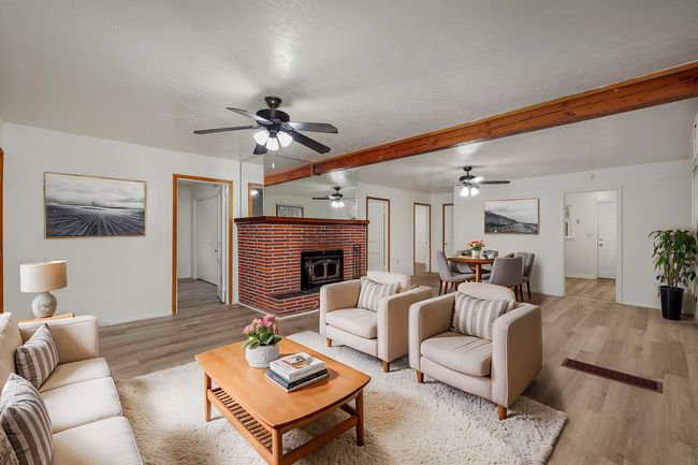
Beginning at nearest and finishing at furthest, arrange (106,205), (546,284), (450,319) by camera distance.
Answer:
(450,319)
(106,205)
(546,284)

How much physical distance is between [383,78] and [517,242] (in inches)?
215

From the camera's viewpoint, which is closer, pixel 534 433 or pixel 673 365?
pixel 534 433

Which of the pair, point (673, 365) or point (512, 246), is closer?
point (673, 365)

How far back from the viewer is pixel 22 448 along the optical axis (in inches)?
42.0

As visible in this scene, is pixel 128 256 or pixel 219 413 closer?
pixel 219 413

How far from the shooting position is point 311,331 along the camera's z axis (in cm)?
386

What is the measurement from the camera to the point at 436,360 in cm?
237

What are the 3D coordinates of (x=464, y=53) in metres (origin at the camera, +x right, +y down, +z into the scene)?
(0.76, -1.18, 2.05)

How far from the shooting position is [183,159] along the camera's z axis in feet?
15.3

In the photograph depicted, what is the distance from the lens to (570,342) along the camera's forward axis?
352 cm

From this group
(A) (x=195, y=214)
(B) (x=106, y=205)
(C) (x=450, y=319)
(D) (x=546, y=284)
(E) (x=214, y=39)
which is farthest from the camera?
(A) (x=195, y=214)

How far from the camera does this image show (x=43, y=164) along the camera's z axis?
362 cm

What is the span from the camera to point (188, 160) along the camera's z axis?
472 centimetres

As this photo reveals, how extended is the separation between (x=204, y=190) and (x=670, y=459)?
307 inches

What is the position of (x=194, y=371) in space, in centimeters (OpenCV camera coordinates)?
(-136, 122, 277)

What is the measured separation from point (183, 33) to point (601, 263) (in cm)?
952

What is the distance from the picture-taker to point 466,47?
78.5 inches

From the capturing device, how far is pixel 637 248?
5133 mm

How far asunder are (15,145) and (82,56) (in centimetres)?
233

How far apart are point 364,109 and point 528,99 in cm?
146

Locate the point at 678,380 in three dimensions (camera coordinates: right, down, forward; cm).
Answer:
(277, 125, 263)

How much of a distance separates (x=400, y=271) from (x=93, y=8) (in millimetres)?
7384
